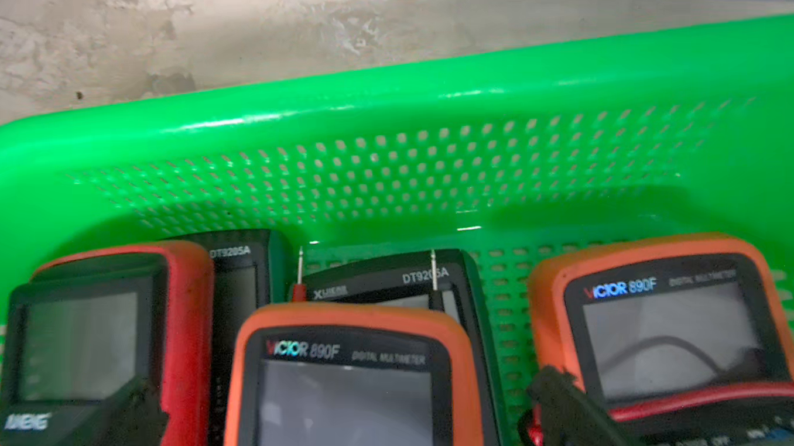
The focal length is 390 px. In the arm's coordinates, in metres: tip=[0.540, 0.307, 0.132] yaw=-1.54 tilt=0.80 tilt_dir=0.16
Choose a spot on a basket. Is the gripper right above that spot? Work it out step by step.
Basket: at (746, 129)
Where the gripper would land: (360, 385)
Gap right in the picture ≈ 0.132 m
Gap up in the picture ≈ 0.076 m
Picture right, in the arm's axes = (cos(yaw), sin(yaw)) = (cos(-1.54), sin(-1.54)) = (0.031, -1.000)
Picture up, in the arm's axes = (-sin(yaw), cos(yaw)) = (1.000, 0.031)
Move = gap right × picture right + gap up × picture up = 0.132 × (0.031, -1.000) + 0.076 × (1.000, 0.031) = (0.080, -0.130) m
Goal = tip + move = (0.540, 0.307) + (0.080, -0.130) = (0.620, 0.177) m
Distance to move = √(0.080² + (-0.130)²) = 0.153 m
Lined up (within 0.02 m)? 0.153 ≥ 0.02, so no
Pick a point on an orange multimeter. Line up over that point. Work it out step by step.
Orange multimeter: at (656, 317)
Where the gripper would land: (360, 385)
Gap right in the picture ≈ 0.104 m
Gap up in the picture ≈ 0.019 m
Picture right, in the arm's axes = (cos(yaw), sin(yaw)) = (cos(-1.54), sin(-1.54)) = (0.031, -1.000)
Picture up, in the arm's axes = (-sin(yaw), cos(yaw)) = (1.000, 0.031)
Move = gap right × picture right + gap up × picture up = 0.104 × (0.031, -1.000) + 0.019 × (1.000, 0.031) = (0.022, -0.103) m
Goal = tip + move = (0.540, 0.307) + (0.022, -0.103) = (0.562, 0.204) m
Distance to move = √(0.022² + (-0.103)²) = 0.105 m
Lined up before moving (within 0.02 m)? 0.105 ≥ 0.02, so no
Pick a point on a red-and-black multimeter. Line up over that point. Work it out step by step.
Red-and-black multimeter: at (109, 317)
Where the gripper would land: (360, 385)
Gap right in the picture ≈ -0.097 m
Gap up in the picture ≈ 0.018 m
Picture right, in the arm's axes = (cos(yaw), sin(yaw)) = (cos(-1.54), sin(-1.54)) = (0.031, -1.000)
Picture up, in the arm's axes = (-sin(yaw), cos(yaw)) = (1.000, 0.031)
Move = gap right × picture right + gap up × picture up = -0.097 × (0.031, -1.000) + 0.018 × (1.000, 0.031) = (0.015, 0.098) m
Goal = tip + move = (0.540, 0.307) + (0.015, 0.098) = (0.555, 0.405) m
Distance to move = √(0.015² + 0.098²) = 0.099 m
Lined up before moving (within 0.02 m)? 0.099 ≥ 0.02, so no
